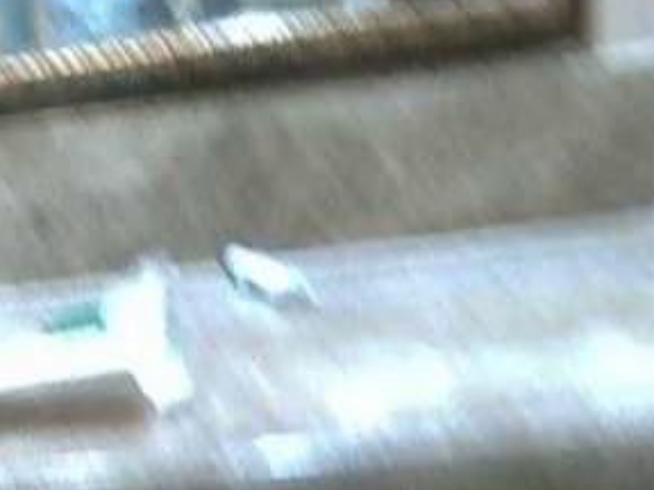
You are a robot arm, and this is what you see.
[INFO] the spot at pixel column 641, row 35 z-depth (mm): 608
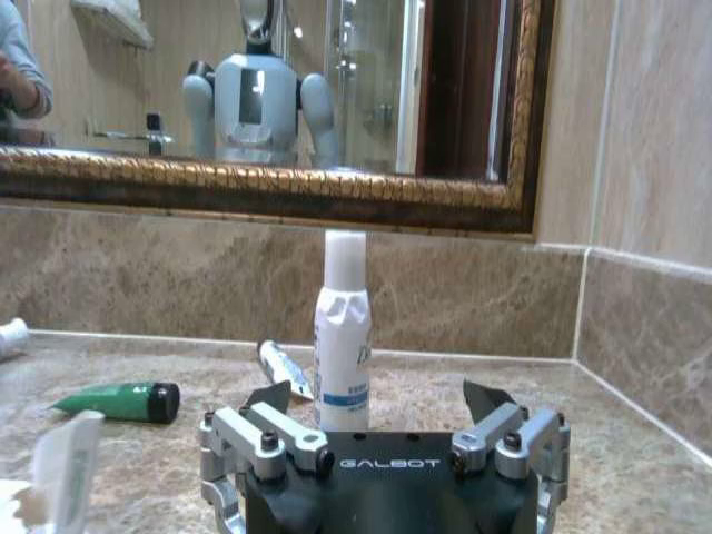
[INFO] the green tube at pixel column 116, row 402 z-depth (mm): 309
